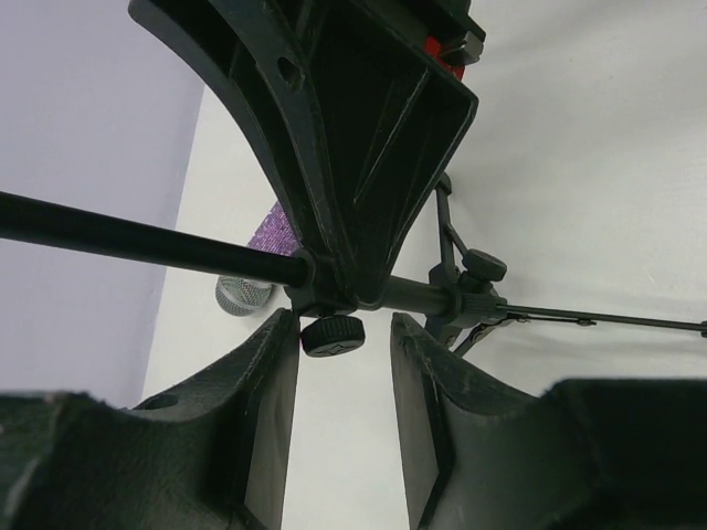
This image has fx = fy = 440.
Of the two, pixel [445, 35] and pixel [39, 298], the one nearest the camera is pixel [445, 35].
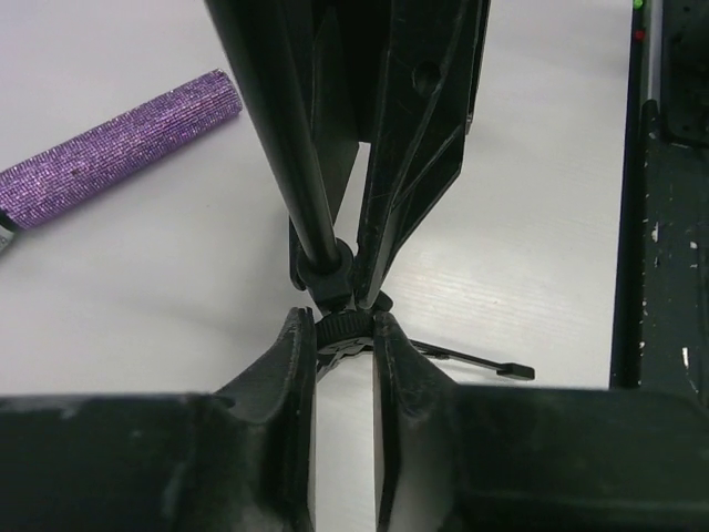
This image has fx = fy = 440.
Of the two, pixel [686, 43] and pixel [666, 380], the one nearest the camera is pixel [666, 380].
